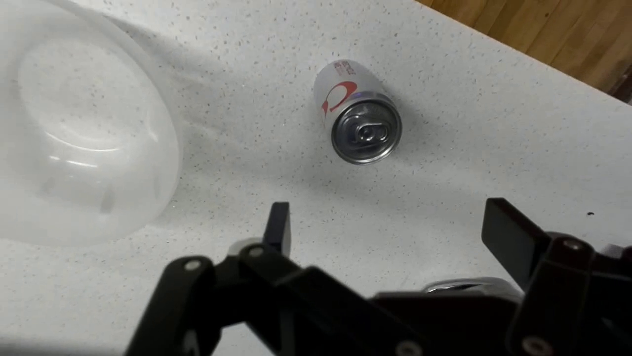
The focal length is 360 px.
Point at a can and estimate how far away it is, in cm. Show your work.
Pixel: (358, 112)
Edges: (324, 125), (388, 96)
Size in pixels = sqrt((388 - 324)**2 + (125 - 96)**2) = 70 px
Physical size ~ 5.1 cm
Depth = focal length * physical size / size in pixels = 360 * 5.1 / 70 = 26.2 cm
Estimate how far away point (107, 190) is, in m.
0.346
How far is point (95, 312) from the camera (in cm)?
46.9
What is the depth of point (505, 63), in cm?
36.1
